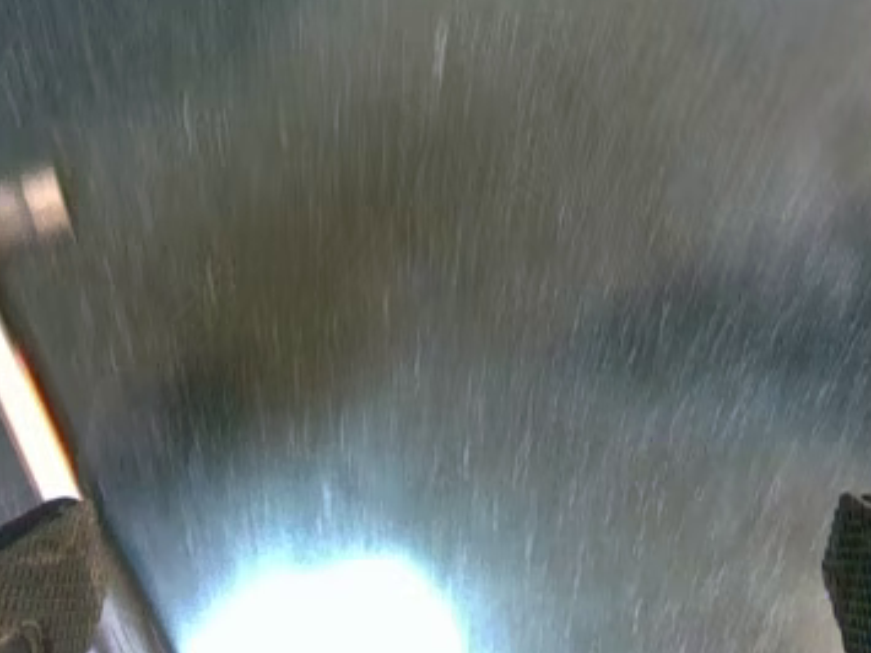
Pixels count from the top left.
Could you work out how far sideways the hand has to go to line up with the hammer at [11, 217]?
A) left by 5.3 in B) right by 5.3 in
Answer: A) left by 5.3 in
Along the approach axis only, how far from the fingertips to the hammer at [11, 217]?
A) 9.6 in B) 5.3 in C) 2.9 in
Answer: B) 5.3 in
